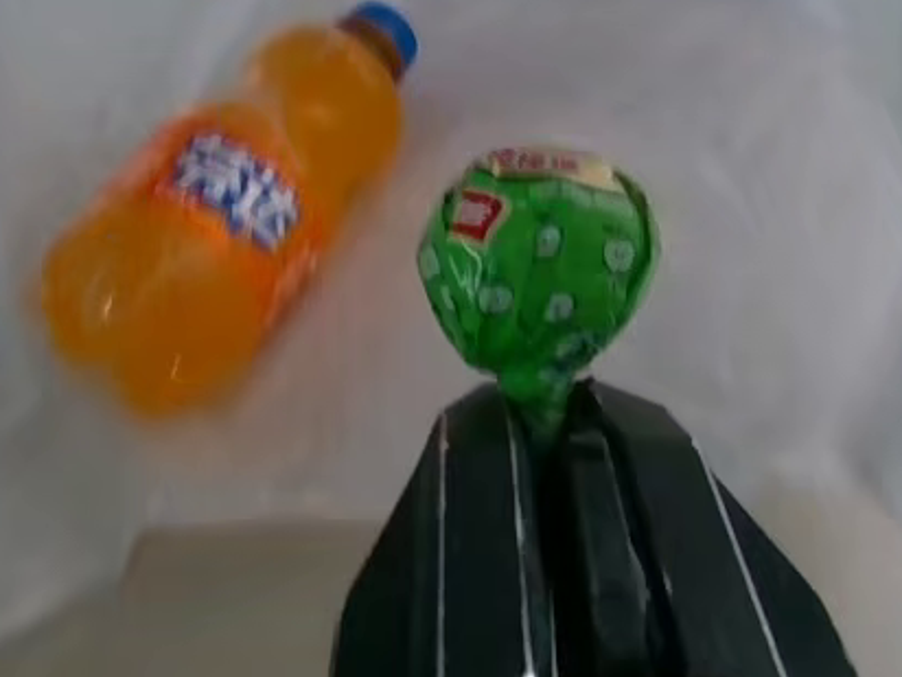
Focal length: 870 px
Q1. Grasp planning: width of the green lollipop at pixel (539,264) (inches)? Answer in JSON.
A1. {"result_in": 0.9}

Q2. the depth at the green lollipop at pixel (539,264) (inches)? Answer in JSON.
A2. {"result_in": 3.2}

